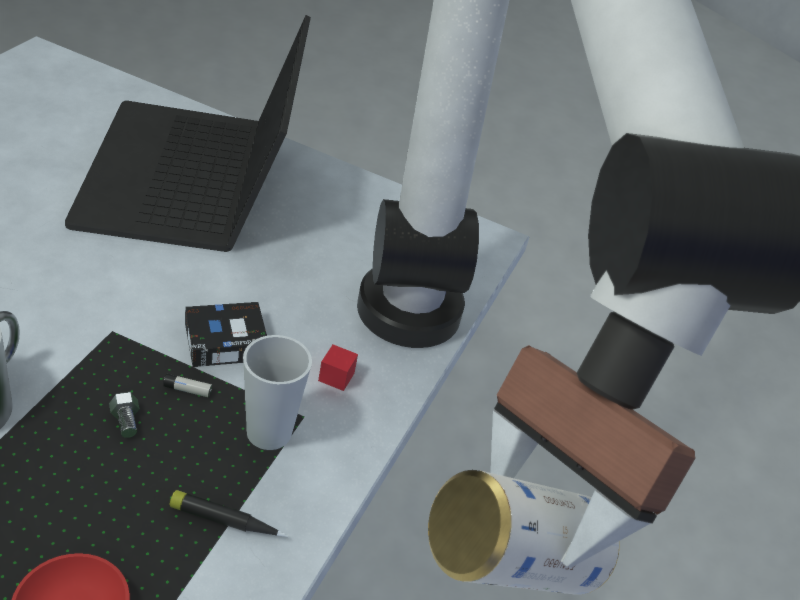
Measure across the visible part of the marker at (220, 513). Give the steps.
Physical span ≈ 11.6 cm
Endpoints: (171, 497), (287, 536)
Span in the image = √((287 − 171)² + (536 − 497)²) = 122 px
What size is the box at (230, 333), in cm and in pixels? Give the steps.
Physical span ≈ 8.6 cm
Endpoints: (187, 337), (265, 330)
Span in the image = √((265 − 187)² + (337 − 330)²) = 78 px
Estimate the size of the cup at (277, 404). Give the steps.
Physical span ≈ 12.1 cm
Endpoints: (277, 335), (277, 448)
Span in the image = 448 − 335 = 113 px
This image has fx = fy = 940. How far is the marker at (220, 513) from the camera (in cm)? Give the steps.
Depth = focal length × physical span ÷ span in the image = 940 × 11.6 ÷ 122 = 89.4 cm
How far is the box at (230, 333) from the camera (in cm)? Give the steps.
Depth = focal length × physical span ÷ span in the image = 940 × 8.6 ÷ 78 = 103.6 cm
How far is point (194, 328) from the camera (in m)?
1.050
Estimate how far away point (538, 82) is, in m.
3.436
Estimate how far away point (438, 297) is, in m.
1.120
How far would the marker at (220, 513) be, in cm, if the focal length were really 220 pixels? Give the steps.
Depth = focal length × physical span ÷ span in the image = 220 × 11.6 ÷ 122 = 20.9 cm
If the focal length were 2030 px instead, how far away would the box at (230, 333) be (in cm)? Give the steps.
Depth = focal length × physical span ÷ span in the image = 2030 × 8.6 ÷ 78 = 223.8 cm
